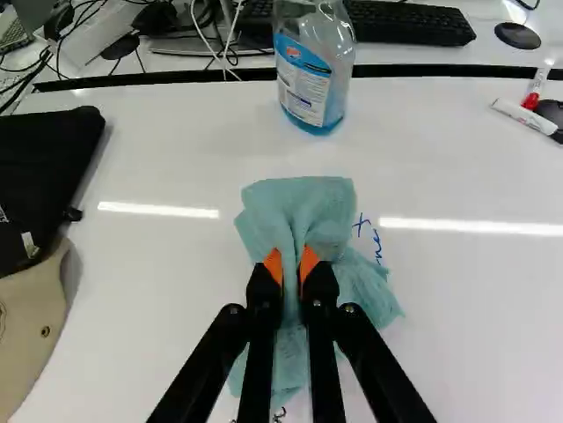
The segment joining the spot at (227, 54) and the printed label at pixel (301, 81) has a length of 9 inches.
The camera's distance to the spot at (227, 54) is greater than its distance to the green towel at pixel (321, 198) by 9 inches.
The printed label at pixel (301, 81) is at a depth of 10 inches.
